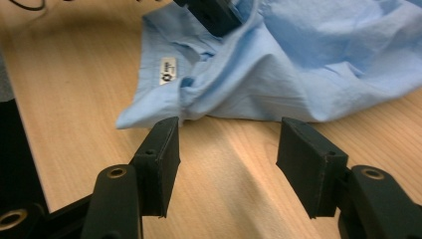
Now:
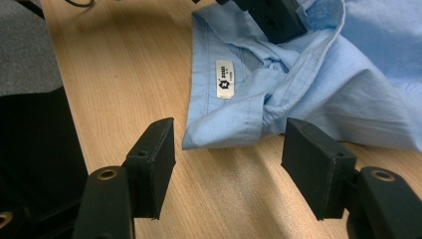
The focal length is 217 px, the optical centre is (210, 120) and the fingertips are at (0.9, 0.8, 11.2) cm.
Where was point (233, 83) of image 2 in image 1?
[175, 76]
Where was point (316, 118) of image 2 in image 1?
[242, 99]
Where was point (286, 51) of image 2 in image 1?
[221, 45]
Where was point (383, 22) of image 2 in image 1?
[296, 20]
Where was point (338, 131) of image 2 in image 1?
[263, 111]
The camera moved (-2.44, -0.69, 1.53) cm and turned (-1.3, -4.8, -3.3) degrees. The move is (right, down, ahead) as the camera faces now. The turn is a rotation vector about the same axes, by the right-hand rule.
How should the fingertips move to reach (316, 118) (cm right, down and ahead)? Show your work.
Same point in image 1: (242, 99)
Lens distortion: small
Corrected for the turn = (242, 99) rotated by (1.3, 4.8, 3.3) degrees = (262, 96)
Parallax in x = 262 - 316 = -54 px
Pixels from centre = 262 - 210 = 52 px
Depth = (focal length * move right - pixels from centre * move ahead) / parallax = (217 * (-2.44) - 52 * 1.53) / (-54) = (-529.48 - 79.56) / (-54) = -609.04 / (-54) = 11.3 cm
Right of the camera = (x - centre x) * depth / focal length = (316 - 210) * 11.3 / 217 = 5.5 cm
Down from the camera = (y - centre y) * depth / focal length = (118 - 120) * 11.3 / 217 = -0.1 cm
Offset = (right, down, depth) - fingertips = (5.5, -0.1, 11.3) - (0.9, 0.8, 11.2) = (4.6, -0.9, 0.1) cm
Between the fingers? maybe
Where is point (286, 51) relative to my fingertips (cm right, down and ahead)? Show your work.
Same point in image 1: (221, 45)
Lens distortion: small
Corrected for the turn = (221, 45) rotated by (1.3, 4.8, 3.3) degrees = (244, 40)
Parallax in x = 244 - 286 = -42 px
Pixels from centre = 244 - 210 = 34 px
Depth = (focal length * move right - pixels from centre * move ahead) / parallax = (217 * (-2.44) - 34 * 1.53) / (-42) = (-529.48 - 52.02) / (-42) = -581.5 / (-42) = 13.8 cm
Right of the camera = (x - centre x) * depth / focal length = (286 - 210) * 13.8 / 217 = 4.8 cm
Down from the camera = (y - centre y) * depth / focal length = (51 - 120) * 13.8 / 217 = -4.4 cm
Offset = (right, down, depth) - fingertips = (4.8, -4.4, 13.8) - (0.9, 0.8, 11.2) = (3.9, -5.2, 2.6) cm
Between the fingers? no
